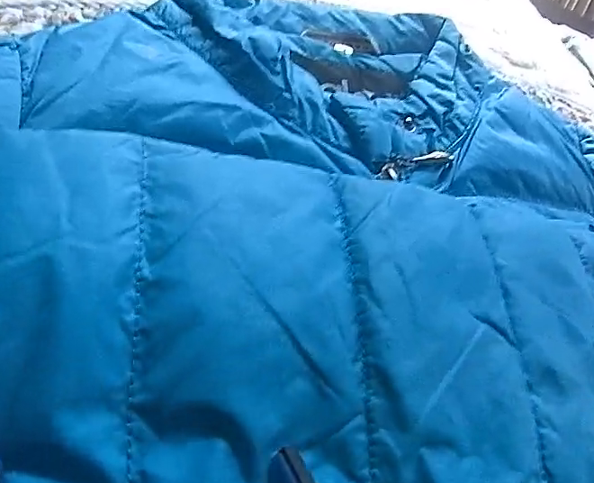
distance camera the surface at (66, 323)
In inches, please.
5.0 inches.
How far is the surface at (180, 26) from where the picture was taken in inches?
10.1 inches.
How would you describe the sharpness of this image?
Somewhat soft and slightly blurry.
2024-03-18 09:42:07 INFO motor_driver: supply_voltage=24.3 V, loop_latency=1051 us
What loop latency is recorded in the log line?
1051 us
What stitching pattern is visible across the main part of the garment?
Lines of stitching divide the fabric into broad quilted panels.
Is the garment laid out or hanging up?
It is laid out.
From where the camera stands, is the surface at (28, 402) or the blue quilted puffer jacket at (179, 274) closer?
The surface at (28, 402).
